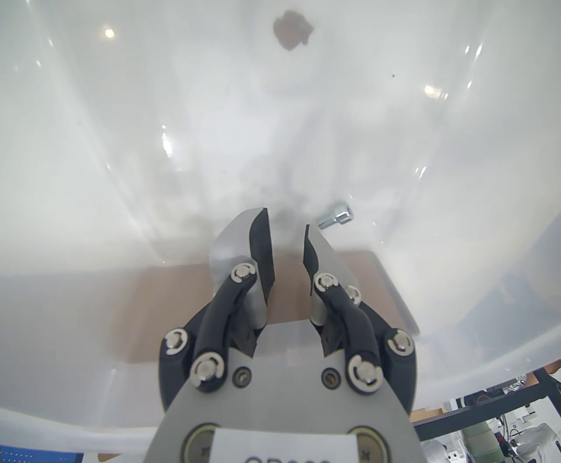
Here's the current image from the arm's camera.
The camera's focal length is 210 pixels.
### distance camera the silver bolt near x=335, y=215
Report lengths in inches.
5.3 inches.

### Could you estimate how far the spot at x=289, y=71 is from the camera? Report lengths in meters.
The depth is 0.082 meters.

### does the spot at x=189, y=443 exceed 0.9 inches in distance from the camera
Yep.

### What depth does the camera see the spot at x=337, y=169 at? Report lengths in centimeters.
It's about 11.5 centimeters away.

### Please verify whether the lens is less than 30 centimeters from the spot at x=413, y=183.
Yep.

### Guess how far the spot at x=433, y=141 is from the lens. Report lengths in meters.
Its depth is about 0.113 meters.

